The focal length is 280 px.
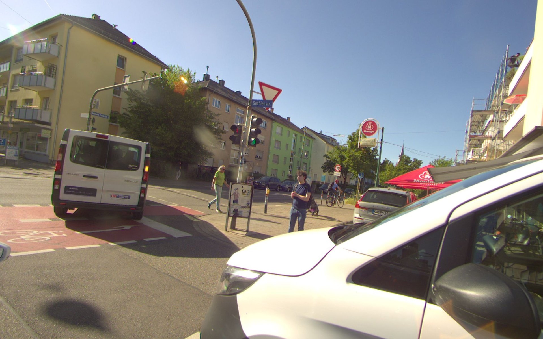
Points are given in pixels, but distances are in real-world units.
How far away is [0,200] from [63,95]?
2211 cm

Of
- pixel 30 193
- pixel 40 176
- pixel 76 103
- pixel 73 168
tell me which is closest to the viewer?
pixel 73 168

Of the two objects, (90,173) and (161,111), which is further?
(161,111)

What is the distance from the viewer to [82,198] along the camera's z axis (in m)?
5.91

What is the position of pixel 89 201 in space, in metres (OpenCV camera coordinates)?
(-3.94, 0.51, 6.01)

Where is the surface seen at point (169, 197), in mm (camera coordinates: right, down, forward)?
(-4698, 884, 12656)

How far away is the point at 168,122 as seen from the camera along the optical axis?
2608cm

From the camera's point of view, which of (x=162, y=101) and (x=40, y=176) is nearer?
(x=40, y=176)

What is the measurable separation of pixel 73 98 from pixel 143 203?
24.8 meters

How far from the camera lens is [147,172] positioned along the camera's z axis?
6567 millimetres

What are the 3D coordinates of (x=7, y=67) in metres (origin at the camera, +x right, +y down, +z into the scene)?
(-29.45, -11.66, 30.94)

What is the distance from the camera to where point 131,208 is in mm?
6291

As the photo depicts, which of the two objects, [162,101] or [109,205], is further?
[162,101]

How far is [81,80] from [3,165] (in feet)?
34.1

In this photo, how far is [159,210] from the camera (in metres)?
9.17

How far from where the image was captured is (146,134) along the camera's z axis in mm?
24748

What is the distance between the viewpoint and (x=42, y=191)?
905 centimetres

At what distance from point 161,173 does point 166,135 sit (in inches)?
138

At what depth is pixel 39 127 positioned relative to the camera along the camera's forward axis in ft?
76.4

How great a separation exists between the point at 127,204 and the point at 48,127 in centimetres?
2397

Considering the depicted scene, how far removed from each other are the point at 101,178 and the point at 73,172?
526 mm

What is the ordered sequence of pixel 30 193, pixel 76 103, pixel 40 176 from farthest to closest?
pixel 76 103 → pixel 40 176 → pixel 30 193

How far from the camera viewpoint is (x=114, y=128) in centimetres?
2832
